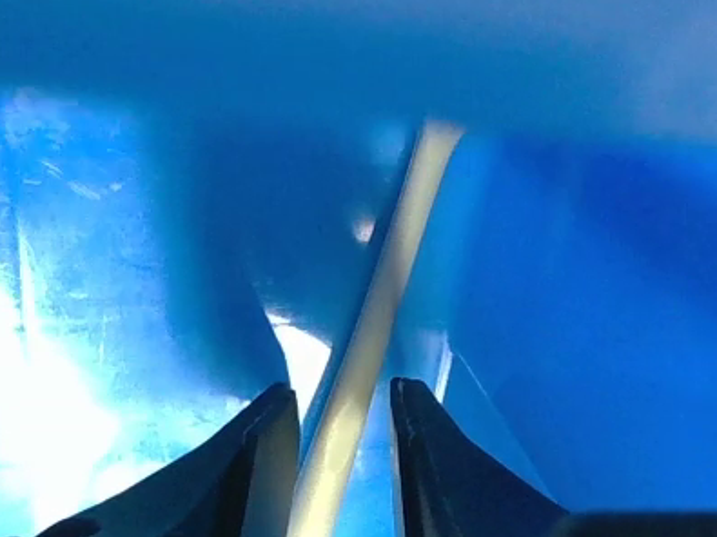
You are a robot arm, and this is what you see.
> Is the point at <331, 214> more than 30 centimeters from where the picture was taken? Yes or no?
no
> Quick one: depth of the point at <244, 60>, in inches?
4.6 inches
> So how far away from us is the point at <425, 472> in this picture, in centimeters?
9.2 centimeters
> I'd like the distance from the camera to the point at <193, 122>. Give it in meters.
0.121 meters
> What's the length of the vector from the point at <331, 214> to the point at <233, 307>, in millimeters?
26 millimeters
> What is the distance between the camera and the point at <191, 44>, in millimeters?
115 millimeters
